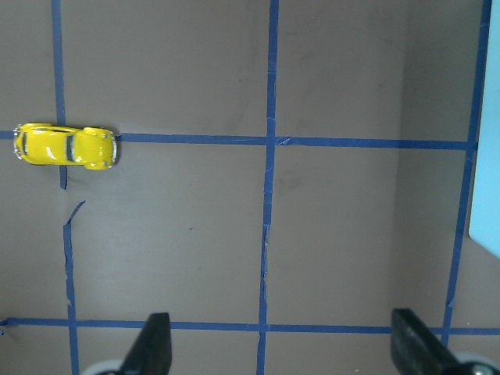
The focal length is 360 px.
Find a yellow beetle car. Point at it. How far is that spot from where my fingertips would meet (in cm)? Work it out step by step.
Where the fingertips would meet: at (278, 318), depth ≈ 16.0 cm
Yellow beetle car: at (41, 144), depth ≈ 40.1 cm
Ahead = object depth − fingertip depth = 40.1 − 16.0 = 24.1 cm
Right of the fingertips ≈ -24.5 cm
Down from the fingertips ≈ -10.6 cm
Distance = √(ahead² + right² + down²) = √(24.1² + (-24.5)² + (-10.6)²) = 36.0 cm
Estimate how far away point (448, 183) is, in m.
0.44
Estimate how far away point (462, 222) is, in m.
0.45
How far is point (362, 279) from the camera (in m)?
0.46
